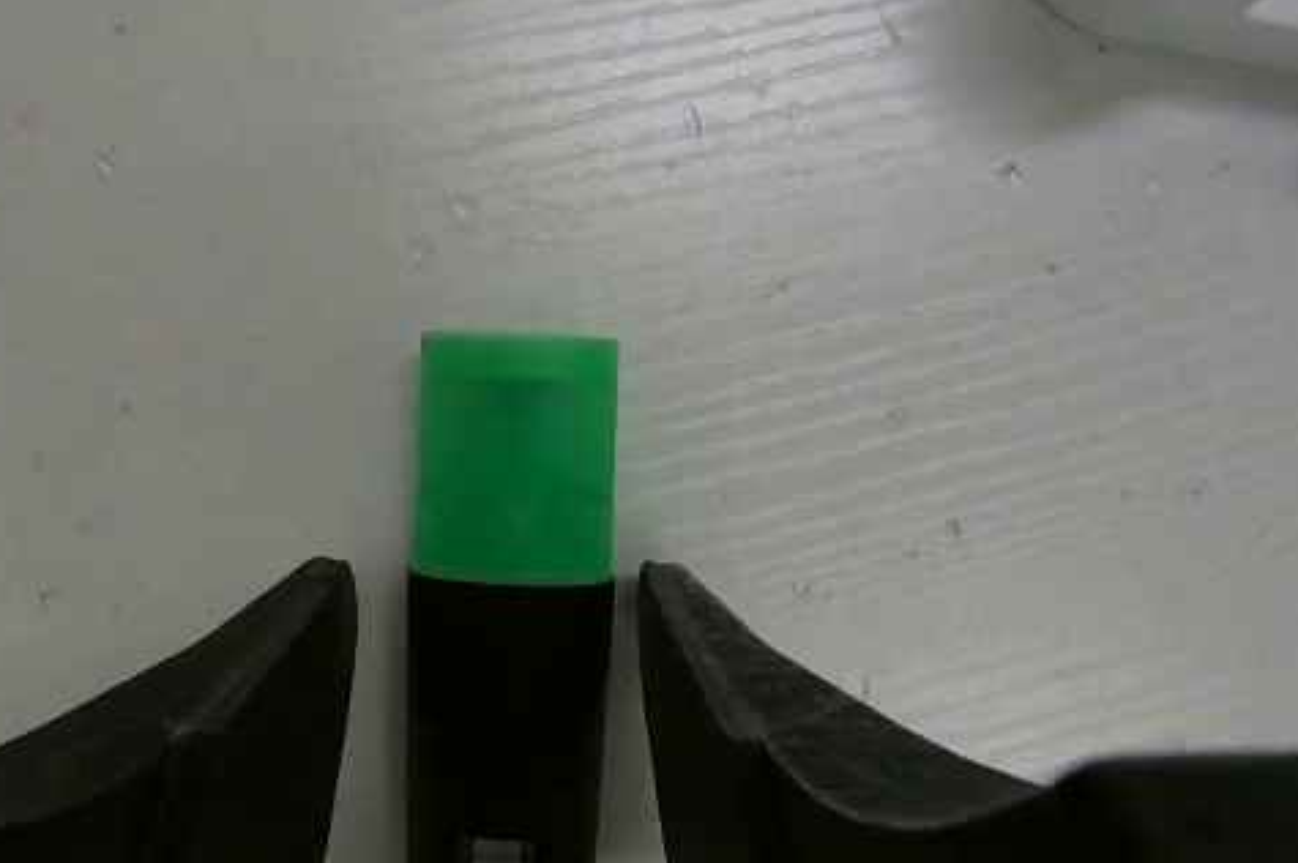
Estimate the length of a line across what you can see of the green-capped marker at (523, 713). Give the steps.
Actual size ~ 2.5 cm
Edge pixels: (411, 712), (602, 715)
Size in pixels = sqrt((602 - 411)**2 + (715 - 712)**2) = 191 px
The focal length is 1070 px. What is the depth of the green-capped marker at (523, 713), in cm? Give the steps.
Distance = focal length * actual size / size in pixels = 1070 * 2.5 / 191 = 14.0 cm
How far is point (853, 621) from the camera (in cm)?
15.6
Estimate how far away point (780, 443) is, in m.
0.15
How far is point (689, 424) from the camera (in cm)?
15.4
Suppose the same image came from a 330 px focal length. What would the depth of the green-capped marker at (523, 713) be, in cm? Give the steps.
Distance = focal length * actual size / size in pixels = 330 * 2.5 / 191 = 4.3 cm
